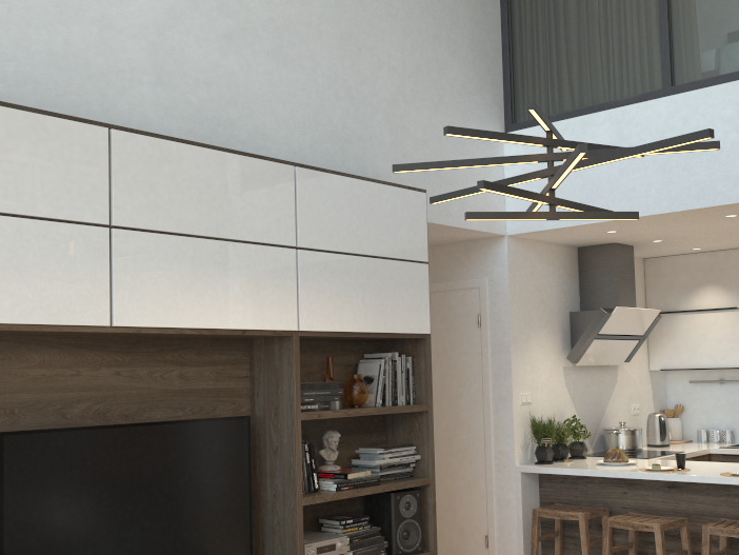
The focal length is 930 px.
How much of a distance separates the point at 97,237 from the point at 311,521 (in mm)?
1963

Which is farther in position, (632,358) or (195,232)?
(632,358)

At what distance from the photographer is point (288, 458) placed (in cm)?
430

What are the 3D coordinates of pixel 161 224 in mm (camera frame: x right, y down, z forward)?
(-847, -214, 3811)

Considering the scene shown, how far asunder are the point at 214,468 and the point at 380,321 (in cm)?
116

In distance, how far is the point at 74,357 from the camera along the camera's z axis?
12.5 ft

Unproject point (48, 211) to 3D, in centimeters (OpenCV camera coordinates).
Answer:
(-118, -24, 344)

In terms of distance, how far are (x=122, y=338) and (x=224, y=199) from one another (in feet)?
2.44

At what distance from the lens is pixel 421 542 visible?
4923 mm

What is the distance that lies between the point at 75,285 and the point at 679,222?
3994 millimetres

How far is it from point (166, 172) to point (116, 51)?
686mm

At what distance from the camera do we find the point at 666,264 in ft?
25.5

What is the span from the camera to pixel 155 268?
12.4 ft

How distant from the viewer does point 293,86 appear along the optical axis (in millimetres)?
4943

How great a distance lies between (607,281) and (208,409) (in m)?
3.63

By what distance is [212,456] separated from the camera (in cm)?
414

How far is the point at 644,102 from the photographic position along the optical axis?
18.9 ft

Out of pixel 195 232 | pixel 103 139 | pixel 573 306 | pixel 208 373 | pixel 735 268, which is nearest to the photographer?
pixel 103 139

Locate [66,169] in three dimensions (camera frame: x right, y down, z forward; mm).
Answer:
(-1134, -405, 3512)

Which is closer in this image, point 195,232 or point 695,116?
point 195,232

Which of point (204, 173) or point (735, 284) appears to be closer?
point (204, 173)

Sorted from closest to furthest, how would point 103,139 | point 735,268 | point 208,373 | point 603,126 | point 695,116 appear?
point 103,139 < point 208,373 < point 695,116 < point 603,126 < point 735,268

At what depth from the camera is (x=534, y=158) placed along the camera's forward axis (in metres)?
3.18
